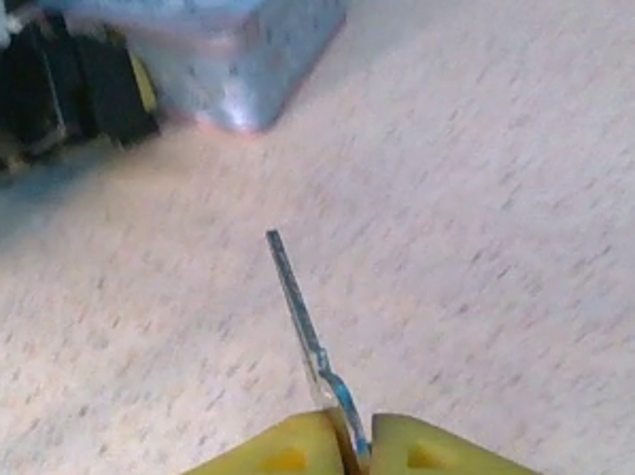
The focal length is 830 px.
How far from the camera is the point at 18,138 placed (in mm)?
414

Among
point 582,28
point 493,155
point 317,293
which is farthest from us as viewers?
point 582,28

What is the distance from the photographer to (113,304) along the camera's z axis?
0.434m

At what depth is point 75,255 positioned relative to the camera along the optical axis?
0.462m

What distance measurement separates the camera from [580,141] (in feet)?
1.441

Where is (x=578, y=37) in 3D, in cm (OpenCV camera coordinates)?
(15.9, -12.2, 49.2)

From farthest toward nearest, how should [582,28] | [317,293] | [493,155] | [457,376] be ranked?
[582,28], [493,155], [317,293], [457,376]

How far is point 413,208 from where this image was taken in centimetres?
43.4

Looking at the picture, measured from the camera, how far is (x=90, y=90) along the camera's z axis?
432mm

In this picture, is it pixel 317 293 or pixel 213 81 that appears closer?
pixel 317 293

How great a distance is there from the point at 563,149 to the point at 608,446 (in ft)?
0.549

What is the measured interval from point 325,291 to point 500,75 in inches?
6.98

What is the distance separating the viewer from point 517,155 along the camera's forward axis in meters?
0.442

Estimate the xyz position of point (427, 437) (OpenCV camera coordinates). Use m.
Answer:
(0.011, 0.020, 0.086)

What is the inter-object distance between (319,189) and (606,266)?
0.155m

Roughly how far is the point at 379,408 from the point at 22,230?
0.241 meters

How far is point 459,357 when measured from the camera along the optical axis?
373mm

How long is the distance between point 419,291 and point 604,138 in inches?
5.35

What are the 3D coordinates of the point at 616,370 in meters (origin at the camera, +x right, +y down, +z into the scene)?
(0.127, 0.056, 0.354)

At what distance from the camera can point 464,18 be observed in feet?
1.730

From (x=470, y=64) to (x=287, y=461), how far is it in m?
0.443

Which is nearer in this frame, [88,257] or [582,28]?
[88,257]

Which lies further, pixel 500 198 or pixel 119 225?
pixel 119 225
